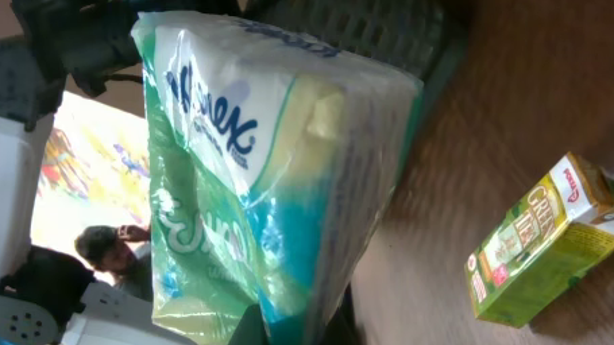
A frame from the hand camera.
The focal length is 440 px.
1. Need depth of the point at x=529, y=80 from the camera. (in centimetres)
Looks like 43.7 centimetres.
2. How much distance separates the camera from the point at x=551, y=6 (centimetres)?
The camera is 43.8 centimetres from the point at x=551, y=6.
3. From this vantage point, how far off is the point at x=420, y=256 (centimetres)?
Around 52.7 centimetres.
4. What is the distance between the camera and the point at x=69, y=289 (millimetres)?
The camera is 469 millimetres from the point at x=69, y=289.
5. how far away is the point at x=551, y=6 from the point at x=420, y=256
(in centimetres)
About 30.0 centimetres.
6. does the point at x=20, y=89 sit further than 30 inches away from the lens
nope
